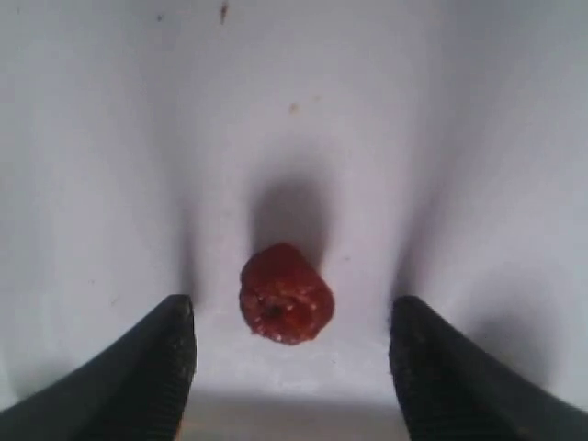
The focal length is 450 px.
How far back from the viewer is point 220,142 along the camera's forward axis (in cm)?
12.0

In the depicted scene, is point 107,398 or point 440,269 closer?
point 107,398

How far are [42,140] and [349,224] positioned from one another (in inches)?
3.36

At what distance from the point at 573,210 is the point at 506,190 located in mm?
19

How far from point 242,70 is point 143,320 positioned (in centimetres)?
6.4

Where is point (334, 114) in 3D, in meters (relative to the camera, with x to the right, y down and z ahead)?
(0.011, -0.022, 0.117)

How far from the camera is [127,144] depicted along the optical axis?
0.121 metres

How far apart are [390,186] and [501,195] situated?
0.029 meters

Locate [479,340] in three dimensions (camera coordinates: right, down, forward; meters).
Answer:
(0.054, 0.040, 0.131)

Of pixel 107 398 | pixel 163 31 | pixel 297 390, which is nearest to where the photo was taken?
pixel 107 398

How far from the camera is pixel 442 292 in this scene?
5.03 inches

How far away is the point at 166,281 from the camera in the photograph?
0.131 meters

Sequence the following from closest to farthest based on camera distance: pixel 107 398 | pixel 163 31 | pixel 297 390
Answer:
1. pixel 107 398
2. pixel 163 31
3. pixel 297 390

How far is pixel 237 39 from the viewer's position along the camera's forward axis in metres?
0.113

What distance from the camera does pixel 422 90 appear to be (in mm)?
115

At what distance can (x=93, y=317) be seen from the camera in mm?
135

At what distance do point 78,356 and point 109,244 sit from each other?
0.128 feet

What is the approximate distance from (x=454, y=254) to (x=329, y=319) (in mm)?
39

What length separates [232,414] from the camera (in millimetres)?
140

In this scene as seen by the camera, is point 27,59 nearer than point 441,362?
No

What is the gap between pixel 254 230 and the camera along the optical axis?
0.410 ft

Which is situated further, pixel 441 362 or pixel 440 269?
pixel 440 269

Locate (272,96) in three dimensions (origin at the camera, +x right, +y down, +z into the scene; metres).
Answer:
(-0.005, -0.027, 0.116)
